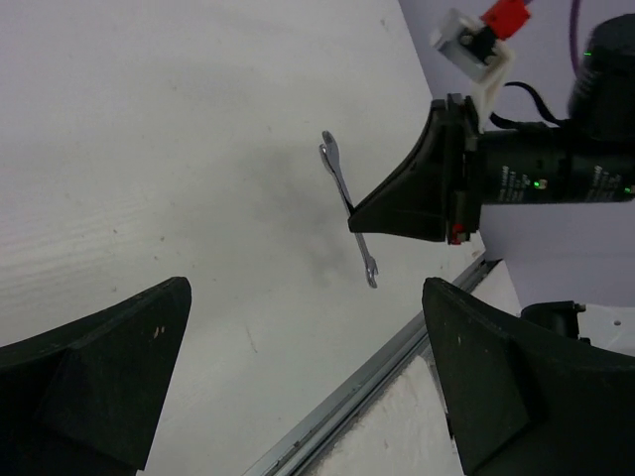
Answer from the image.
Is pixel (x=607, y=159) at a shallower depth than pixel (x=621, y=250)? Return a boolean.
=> true
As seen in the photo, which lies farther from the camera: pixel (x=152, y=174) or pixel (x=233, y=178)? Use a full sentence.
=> For pixel (x=152, y=174) versus pixel (x=233, y=178), the deeper object is pixel (x=233, y=178).
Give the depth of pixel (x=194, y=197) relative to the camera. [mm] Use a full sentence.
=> Along the camera's viewing axis, pixel (x=194, y=197) is 313 millimetres out.
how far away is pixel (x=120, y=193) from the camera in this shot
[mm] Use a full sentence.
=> The distance between the lens and pixel (x=120, y=193) is 270 millimetres.
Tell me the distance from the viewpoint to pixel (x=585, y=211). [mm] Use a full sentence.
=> Pixel (x=585, y=211) has a depth from the camera of 675 millimetres.
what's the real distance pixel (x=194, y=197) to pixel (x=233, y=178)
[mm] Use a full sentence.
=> The estimated distance from pixel (x=233, y=178) to pixel (x=194, y=197) is 46 millimetres.
